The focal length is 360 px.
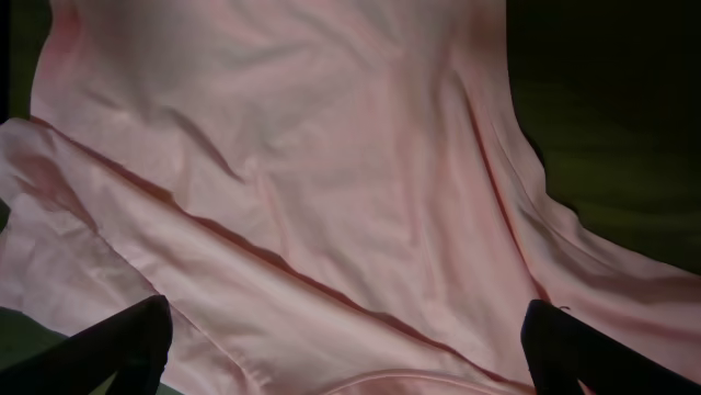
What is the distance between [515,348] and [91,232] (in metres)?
0.34

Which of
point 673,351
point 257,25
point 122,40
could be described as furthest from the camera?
point 122,40

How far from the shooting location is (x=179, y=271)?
286 mm

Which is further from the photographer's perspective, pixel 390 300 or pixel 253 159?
pixel 253 159

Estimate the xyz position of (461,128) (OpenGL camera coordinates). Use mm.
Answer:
(74, 43, -230)

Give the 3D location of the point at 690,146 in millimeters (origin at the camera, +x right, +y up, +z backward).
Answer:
(195, 28, -201)

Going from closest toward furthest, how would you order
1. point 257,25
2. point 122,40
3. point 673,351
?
point 673,351, point 257,25, point 122,40

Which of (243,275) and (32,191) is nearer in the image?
(243,275)

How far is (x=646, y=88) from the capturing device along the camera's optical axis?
0.671 ft

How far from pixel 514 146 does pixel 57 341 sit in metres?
0.43

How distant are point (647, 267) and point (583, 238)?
38 mm

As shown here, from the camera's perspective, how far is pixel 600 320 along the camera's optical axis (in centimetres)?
21.4

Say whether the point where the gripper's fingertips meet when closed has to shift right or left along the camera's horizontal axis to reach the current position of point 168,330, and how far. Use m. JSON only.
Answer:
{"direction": "left", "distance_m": 0.049}

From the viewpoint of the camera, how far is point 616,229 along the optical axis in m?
0.21

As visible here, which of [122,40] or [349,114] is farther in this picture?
[122,40]

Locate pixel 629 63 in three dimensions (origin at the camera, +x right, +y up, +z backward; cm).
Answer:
(16.5, 7.8, -20.6)

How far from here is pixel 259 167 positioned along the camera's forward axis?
0.877 ft

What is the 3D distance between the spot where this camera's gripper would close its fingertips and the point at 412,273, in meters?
0.15

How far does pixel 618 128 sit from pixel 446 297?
0.15m

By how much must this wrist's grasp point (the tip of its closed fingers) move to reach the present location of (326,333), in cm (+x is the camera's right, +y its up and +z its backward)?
(-1.5, -6.4, -16.3)

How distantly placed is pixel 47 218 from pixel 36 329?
0.389ft

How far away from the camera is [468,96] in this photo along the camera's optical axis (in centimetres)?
22.9

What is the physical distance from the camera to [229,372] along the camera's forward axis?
0.27 meters

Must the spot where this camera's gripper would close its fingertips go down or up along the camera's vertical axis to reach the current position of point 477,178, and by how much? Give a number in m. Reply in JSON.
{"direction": "up", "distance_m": 0.046}

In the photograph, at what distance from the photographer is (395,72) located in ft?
0.77

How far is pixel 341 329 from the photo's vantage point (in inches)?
10.01

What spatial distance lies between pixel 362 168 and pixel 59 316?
0.31m
